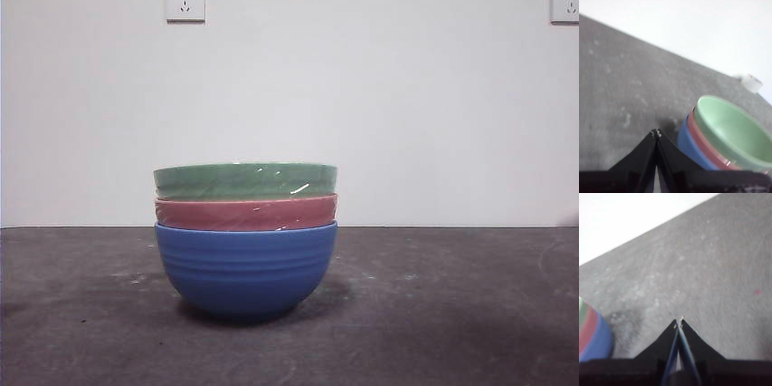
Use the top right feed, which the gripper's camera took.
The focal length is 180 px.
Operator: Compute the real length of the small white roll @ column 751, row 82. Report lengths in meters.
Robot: It comes to about 0.119 m.
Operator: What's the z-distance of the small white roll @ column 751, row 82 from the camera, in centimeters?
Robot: I'd say 105.2 cm.
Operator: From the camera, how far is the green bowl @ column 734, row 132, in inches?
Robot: It's roughly 14.4 in from the lens.
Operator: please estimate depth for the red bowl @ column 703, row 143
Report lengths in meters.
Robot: Roughly 0.251 m.
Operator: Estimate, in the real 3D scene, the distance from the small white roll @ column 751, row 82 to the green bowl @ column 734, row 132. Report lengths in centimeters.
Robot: It's about 80.1 cm.
